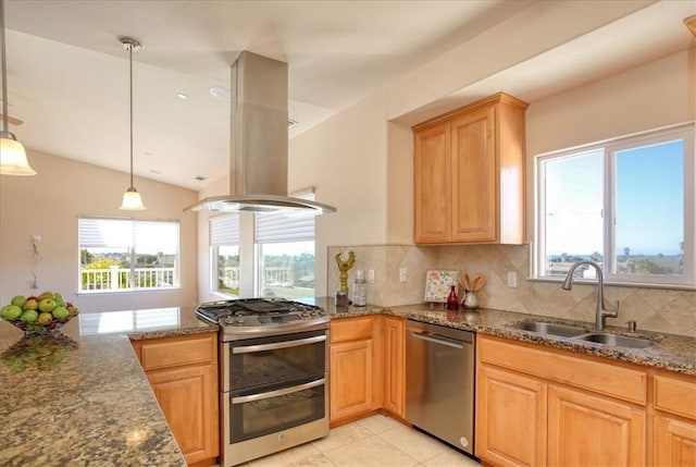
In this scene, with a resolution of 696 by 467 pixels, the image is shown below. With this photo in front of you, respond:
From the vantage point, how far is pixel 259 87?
2695mm

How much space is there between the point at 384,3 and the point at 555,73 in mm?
1100

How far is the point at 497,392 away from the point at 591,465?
53cm

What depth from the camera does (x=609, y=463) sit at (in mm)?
1758

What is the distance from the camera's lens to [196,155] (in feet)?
17.8

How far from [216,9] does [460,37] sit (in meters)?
1.46

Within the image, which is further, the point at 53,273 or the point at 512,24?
the point at 53,273

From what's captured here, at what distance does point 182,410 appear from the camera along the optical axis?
2.21 metres

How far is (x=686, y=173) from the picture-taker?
6.88 feet

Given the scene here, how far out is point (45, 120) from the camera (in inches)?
189

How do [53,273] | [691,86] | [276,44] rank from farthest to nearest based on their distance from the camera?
[53,273] > [276,44] > [691,86]

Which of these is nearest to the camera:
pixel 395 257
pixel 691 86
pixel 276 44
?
pixel 691 86

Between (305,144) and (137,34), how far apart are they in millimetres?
2094

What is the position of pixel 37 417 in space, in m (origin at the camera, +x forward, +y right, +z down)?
(0.98, -0.79, 0.47)

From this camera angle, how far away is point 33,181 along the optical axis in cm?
630

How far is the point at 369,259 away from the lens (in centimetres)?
330

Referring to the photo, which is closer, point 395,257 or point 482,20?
point 482,20

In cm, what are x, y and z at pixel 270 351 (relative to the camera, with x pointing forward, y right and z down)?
(241, -49, 73)

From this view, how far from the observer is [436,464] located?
2352mm

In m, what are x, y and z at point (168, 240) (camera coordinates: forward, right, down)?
(7.55, -3.52, 0.13)

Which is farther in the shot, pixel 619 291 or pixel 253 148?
pixel 253 148

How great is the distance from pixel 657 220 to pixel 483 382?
4.48 feet

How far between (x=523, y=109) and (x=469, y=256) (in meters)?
1.16
